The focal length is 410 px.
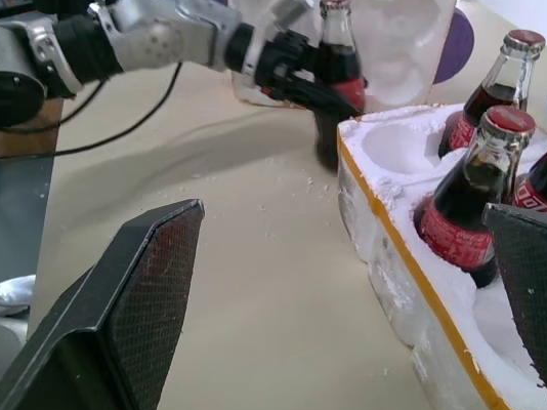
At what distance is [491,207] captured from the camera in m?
0.098

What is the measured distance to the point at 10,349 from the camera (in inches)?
19.48

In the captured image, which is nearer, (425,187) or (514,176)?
(514,176)

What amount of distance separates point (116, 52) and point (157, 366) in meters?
0.348

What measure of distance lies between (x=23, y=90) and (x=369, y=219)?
0.981 ft

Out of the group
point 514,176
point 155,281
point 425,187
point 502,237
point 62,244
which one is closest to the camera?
point 155,281

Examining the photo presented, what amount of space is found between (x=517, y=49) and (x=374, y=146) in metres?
0.131

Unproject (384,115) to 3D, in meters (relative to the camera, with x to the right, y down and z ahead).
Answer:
(0.102, -0.082, 0.362)

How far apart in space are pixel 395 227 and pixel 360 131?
104mm

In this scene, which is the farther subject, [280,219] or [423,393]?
[280,219]

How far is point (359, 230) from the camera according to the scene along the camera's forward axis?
34.6 cm

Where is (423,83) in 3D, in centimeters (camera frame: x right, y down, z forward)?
(18.8, -15.2, 49.2)

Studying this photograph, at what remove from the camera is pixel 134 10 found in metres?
0.347

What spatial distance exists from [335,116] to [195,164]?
0.177 meters

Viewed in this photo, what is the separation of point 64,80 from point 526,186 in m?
0.383

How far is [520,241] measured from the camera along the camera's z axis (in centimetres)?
8.5

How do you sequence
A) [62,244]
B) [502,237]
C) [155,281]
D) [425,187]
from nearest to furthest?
[155,281] < [502,237] < [425,187] < [62,244]

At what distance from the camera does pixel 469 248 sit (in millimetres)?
259

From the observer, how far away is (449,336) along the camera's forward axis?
0.236 meters

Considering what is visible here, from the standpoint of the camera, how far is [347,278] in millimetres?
364

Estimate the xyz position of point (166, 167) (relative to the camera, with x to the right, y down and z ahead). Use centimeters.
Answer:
(-12.4, -4.4, 47.1)

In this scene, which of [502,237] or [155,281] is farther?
[502,237]

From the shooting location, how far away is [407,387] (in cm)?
29.7
